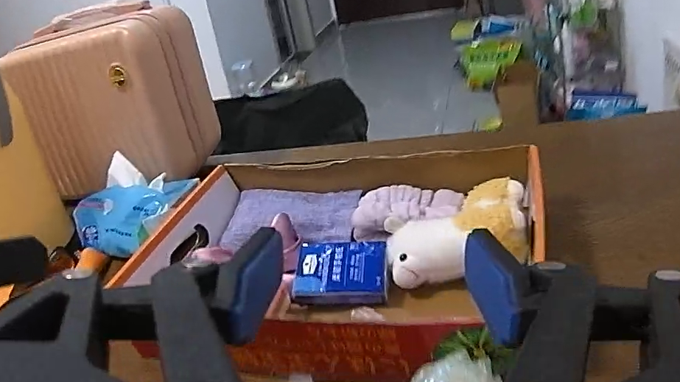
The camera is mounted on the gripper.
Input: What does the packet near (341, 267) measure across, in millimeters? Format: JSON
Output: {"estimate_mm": 75}
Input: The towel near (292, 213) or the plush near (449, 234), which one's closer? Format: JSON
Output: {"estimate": "plush"}
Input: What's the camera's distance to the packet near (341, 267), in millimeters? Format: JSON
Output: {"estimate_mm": 427}
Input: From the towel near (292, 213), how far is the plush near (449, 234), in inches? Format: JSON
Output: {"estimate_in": 6.5}
